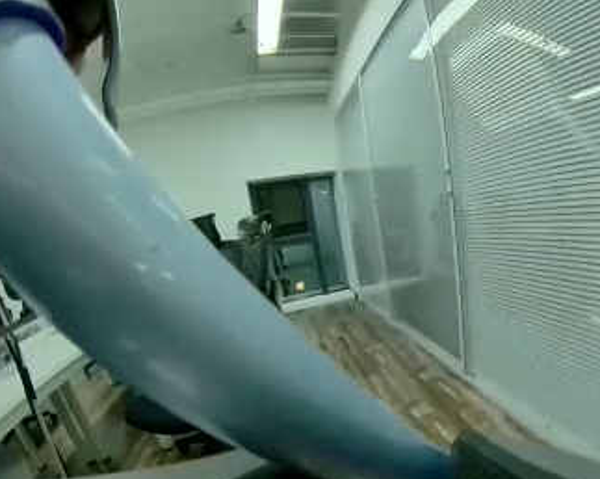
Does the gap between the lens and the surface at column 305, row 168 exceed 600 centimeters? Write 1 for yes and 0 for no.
0

